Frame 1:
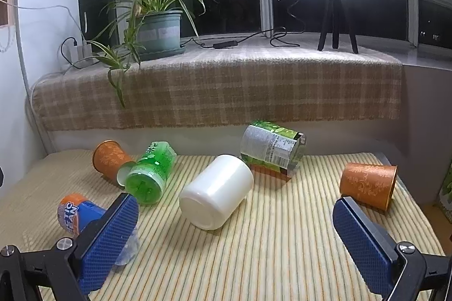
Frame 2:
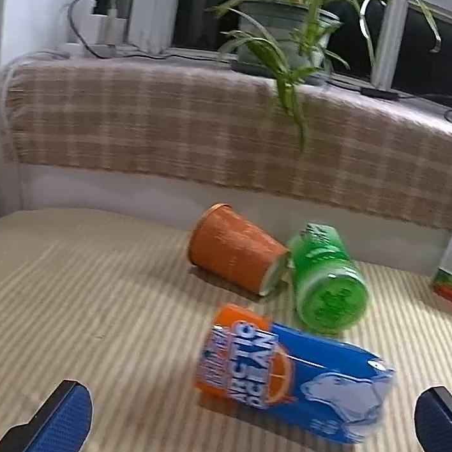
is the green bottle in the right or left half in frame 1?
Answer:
left
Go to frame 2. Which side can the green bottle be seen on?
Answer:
right
